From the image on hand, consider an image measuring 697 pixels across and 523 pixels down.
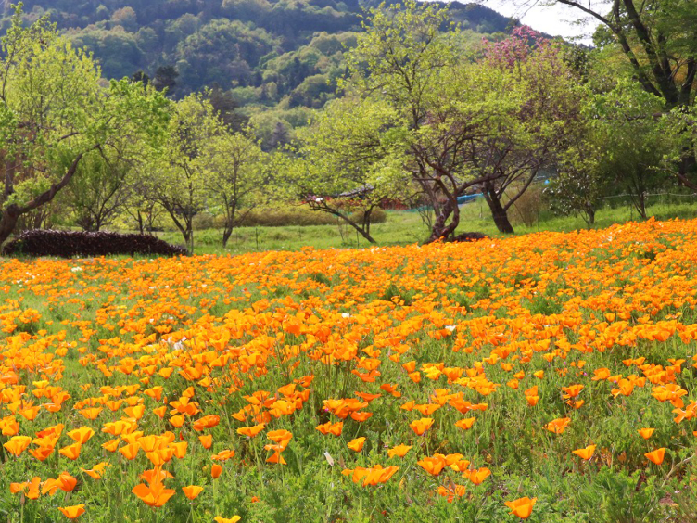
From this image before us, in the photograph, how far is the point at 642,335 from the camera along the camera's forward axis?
3696 millimetres

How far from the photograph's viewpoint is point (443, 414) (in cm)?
343

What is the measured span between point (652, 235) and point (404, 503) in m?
9.25

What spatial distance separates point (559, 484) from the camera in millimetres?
2678

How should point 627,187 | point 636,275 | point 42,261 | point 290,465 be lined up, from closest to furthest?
point 290,465
point 636,275
point 42,261
point 627,187

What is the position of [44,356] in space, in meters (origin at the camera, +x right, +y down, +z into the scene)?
(-2.05, 0.64, 3.71)

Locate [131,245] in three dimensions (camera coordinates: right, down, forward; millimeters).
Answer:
(-6981, -524, 17680)

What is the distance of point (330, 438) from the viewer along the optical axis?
3202mm

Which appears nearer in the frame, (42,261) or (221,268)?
(221,268)

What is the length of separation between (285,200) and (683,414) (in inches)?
901

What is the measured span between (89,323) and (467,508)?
5.15 meters

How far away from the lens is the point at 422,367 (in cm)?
406

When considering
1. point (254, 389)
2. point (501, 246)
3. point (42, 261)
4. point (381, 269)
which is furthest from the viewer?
point (42, 261)

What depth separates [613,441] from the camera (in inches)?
123

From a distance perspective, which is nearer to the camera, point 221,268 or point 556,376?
point 556,376

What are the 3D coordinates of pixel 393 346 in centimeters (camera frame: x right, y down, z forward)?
(31, 59, 395)

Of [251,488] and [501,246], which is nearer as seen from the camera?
[251,488]

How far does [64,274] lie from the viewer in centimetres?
962

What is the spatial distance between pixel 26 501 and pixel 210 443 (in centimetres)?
92

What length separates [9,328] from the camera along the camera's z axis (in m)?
5.28

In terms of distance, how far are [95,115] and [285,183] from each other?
7923mm

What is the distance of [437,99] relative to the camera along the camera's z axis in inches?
811

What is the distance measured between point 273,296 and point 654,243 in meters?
6.02
